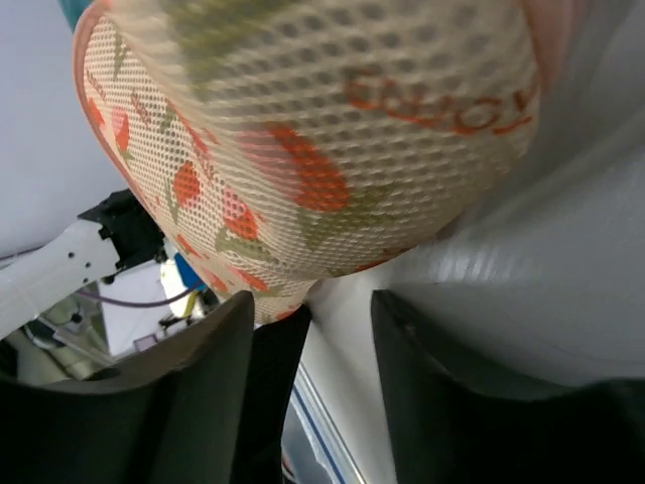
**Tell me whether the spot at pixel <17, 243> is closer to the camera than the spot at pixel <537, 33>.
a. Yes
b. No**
b.

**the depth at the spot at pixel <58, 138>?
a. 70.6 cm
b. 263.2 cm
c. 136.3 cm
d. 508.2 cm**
a.

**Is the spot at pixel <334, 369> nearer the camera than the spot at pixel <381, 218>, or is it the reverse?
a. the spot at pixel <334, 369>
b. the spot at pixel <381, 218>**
b.

